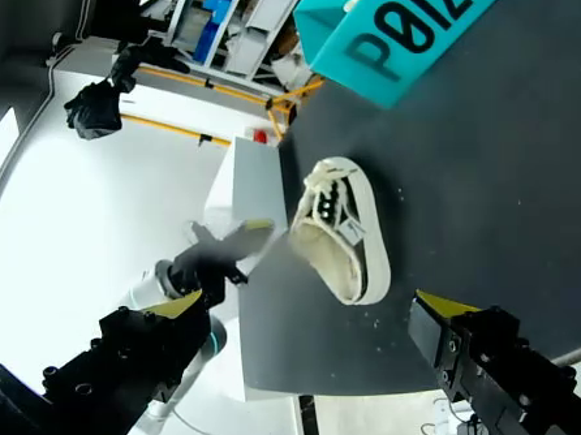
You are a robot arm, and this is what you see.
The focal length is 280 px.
Toward the shoe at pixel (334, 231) in the image: is the shoebox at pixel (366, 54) moved up or down?
down
Is the shoe too wide for gripper fingers that max out at 200 mm?
nope
